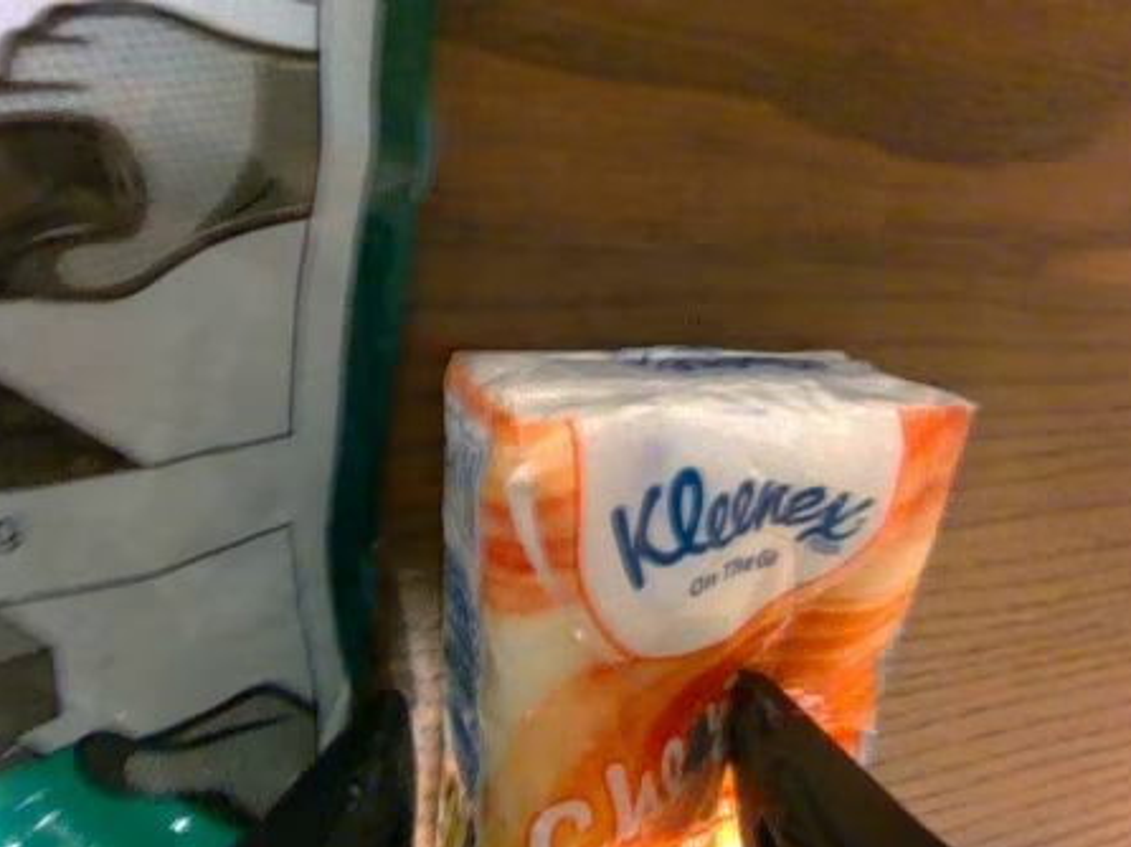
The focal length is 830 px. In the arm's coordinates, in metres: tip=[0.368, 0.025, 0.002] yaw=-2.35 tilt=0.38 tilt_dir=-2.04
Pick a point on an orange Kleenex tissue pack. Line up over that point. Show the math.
Orange Kleenex tissue pack: pixel (688, 584)
Spot straight below the gripper: (550, 754)
Gap right in the image ≈ 0.008 m
Gap up in the image ≈ 0.028 m
Image right, in the arm's axes = (cos(yaw), sin(yaw)) = (cos(-2.35), sin(-2.35)) = (-0.703, -0.711)
Image up, in the arm's axes = (-sin(yaw), cos(yaw)) = (0.711, -0.703)
Move = gap right × image right + gap up × image up = 0.008 × (-0.703, -0.711) + 0.028 × (0.711, -0.703) = (0.014, -0.025) m
Target = tip + move = (0.368, 0.025) + (0.014, -0.025) = (0.382, 0.000) m
Length of the move = √(0.014² + (-0.025)²) = 0.029 m
Lined up to begin with (within 0.02 m)? 0.029 ≥ 0.02, so no
